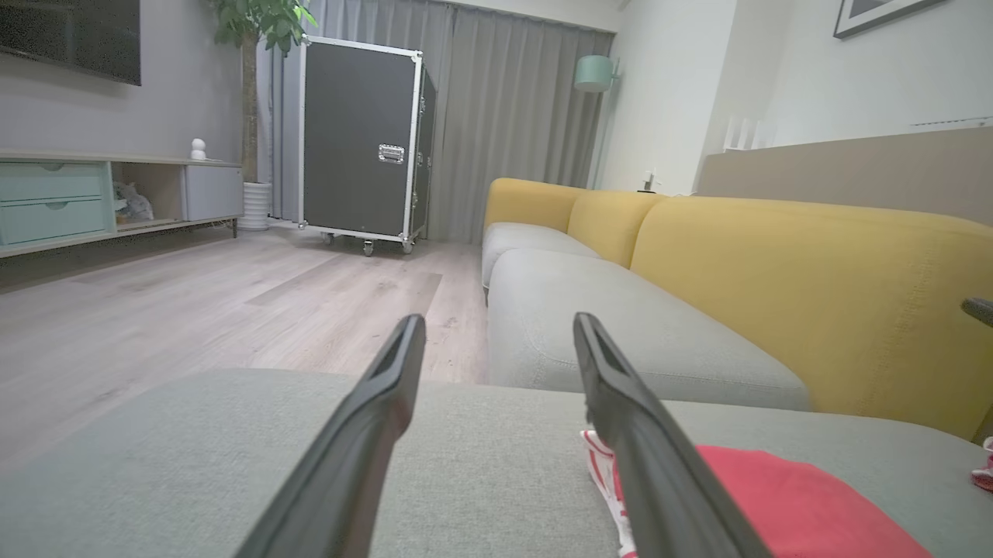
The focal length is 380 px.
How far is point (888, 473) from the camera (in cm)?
35.9
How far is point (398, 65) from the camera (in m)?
2.257
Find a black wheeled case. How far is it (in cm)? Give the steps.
Position in the image: (361, 139)
Endpoints: (359, 237), (370, 44)
Apparent span = sqrt((370 - 359)**2 + (237 - 44)**2) = 193 px
Physical span ~ 116.7 cm
Distance = focal length * physical span / apparent span = 380 * 116.7 / 193 = 229.8 cm
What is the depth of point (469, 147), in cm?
345.7
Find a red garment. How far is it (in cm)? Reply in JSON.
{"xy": [800, 503], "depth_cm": 25.9}
